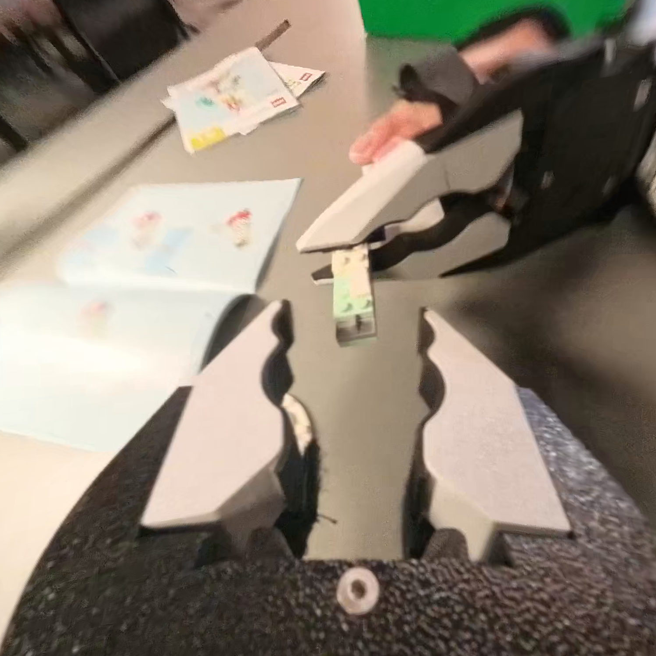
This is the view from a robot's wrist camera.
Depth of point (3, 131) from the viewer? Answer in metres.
Depth: 1.852 m.
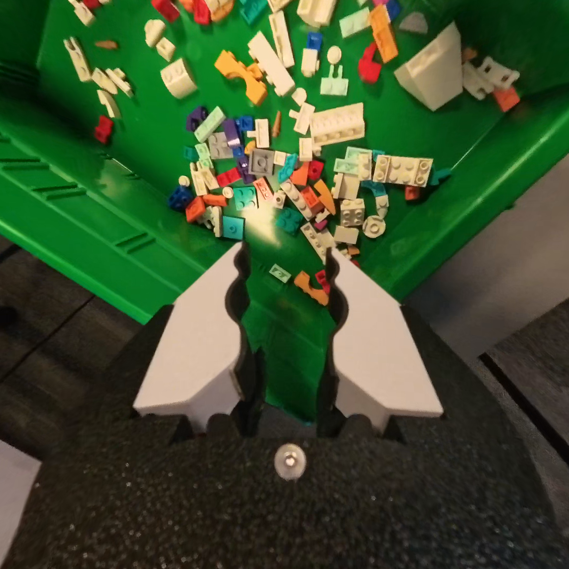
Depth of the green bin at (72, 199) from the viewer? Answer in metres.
Depth: 0.147 m.
